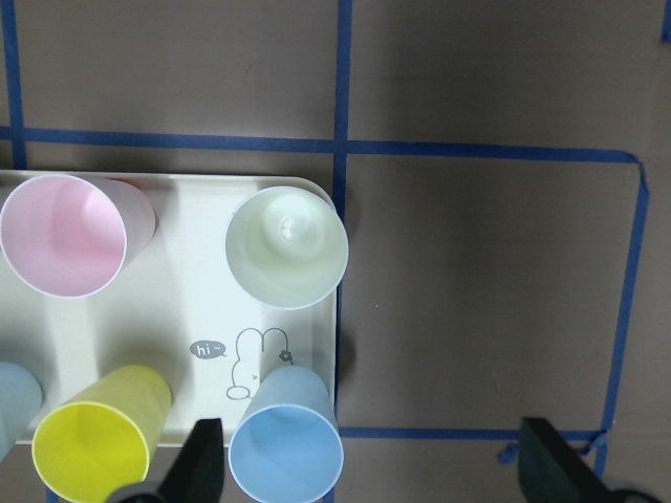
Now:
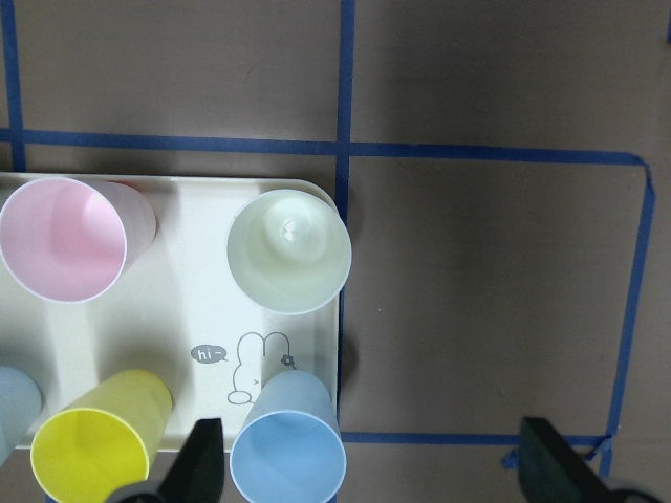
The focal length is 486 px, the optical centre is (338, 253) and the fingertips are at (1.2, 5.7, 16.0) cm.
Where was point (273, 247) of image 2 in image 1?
[271, 244]
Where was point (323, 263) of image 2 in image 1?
[320, 259]
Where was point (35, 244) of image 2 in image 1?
[35, 240]
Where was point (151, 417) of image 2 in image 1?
[151, 412]
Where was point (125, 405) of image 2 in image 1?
[125, 399]
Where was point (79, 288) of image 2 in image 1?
[78, 284]
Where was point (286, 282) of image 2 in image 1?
[284, 278]
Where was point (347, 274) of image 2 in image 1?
[344, 270]
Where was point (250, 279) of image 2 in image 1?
[248, 275]
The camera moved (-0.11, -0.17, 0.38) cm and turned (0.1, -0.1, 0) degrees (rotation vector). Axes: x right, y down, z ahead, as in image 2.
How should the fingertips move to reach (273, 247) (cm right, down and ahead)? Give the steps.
Match in image 1: (271, 244)
Lens distortion: small
Without the rotation = (271, 244) rotated by (-0.1, 0.1, 0) degrees = (272, 245)
Shift in y = 245 - 247 = -2 px, too small to triangulate
Estimated depth ≈ 37.6 cm
Right of the camera = (x - centre x) × depth / focal length = (273 - 338) × 37.6 / 486 = -5.0 cm
Down from the camera = (y - centre y) × depth / focal length = (247 - 253) × 37.6 / 486 = -0.5 cm
Offset = (right, down, depth) - fingertips = (-5.0, -0.5, 37.6) - (1.2, 5.7, 16.0) = (-6.2, -6.2, 21.6) cm
Between the fingers? no
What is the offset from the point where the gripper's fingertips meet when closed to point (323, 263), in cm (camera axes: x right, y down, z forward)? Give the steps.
Match in image 1: (320, 259)
Lens distortion: small
Without the rotation = (320, 259) rotated by (-0.1, 0.1, 0) degrees = (321, 260)
Shift in y = 260 - 263 = -3 px, too small to triangulate
Estimated depth ≈ 36.9 cm
Right of the camera = (x - centre x) × depth / focal length = (323 - 338) × 36.9 / 486 = -1.1 cm
Down from the camera = (y - centre y) × depth / focal length = (263 - 253) × 36.9 / 486 = 0.8 cm
Offset = (right, down, depth) - fingertips = (-1.1, 0.8, 36.9) - (1.2, 5.7, 16.0) = (-2.3, -4.9, 20.9) cm
Between the fingers? no
